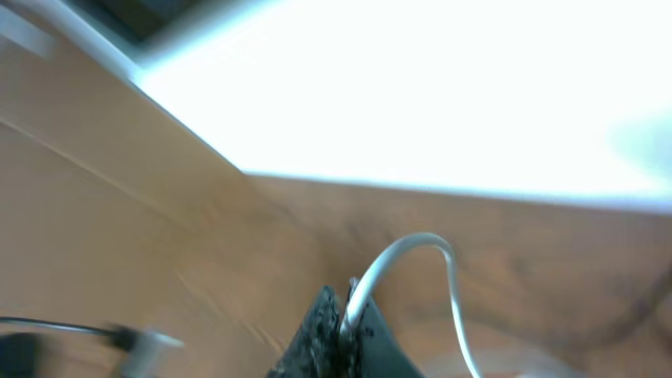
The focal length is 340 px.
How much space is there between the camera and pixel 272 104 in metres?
0.617

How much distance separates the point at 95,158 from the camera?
779 mm

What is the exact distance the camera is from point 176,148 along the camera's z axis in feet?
2.962

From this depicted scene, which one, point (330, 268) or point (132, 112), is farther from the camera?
point (132, 112)

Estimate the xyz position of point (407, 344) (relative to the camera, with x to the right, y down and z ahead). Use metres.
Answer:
(0.104, 0.219, 0.472)

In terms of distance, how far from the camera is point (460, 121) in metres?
0.416

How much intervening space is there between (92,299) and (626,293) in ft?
3.293

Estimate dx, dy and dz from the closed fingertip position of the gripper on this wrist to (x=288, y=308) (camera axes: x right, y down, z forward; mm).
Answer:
(-83, 189, 537)

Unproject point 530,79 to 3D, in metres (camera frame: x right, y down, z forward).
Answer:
(0.190, -0.104, 0.324)

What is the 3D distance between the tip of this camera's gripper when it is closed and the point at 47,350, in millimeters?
313

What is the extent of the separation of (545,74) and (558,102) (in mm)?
35

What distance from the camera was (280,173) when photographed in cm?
90.4

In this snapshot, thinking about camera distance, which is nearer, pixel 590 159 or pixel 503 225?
pixel 590 159

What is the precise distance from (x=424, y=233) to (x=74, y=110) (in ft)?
2.576

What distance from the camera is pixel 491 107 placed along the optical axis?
14.71 inches

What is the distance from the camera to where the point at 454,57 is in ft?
1.135

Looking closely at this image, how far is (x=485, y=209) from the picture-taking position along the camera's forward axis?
0.523m

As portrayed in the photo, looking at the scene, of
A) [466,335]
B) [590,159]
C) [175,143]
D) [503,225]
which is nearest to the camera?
[590,159]

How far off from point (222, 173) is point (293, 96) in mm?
525

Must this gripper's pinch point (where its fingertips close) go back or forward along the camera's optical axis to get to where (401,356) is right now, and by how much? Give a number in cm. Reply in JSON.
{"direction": "back", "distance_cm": 3.8}

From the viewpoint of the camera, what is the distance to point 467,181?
52.3 centimetres

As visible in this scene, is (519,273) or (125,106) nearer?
(519,273)

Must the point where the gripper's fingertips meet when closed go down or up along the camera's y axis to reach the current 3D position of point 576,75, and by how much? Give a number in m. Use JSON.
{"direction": "up", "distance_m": 0.134}

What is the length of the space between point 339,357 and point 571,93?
1.138 ft

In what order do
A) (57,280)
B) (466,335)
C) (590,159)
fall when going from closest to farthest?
(590,159) < (466,335) < (57,280)

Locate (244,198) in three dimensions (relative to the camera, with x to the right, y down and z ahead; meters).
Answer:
(-0.249, 0.032, 0.958)

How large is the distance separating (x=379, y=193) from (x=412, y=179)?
8.9 cm
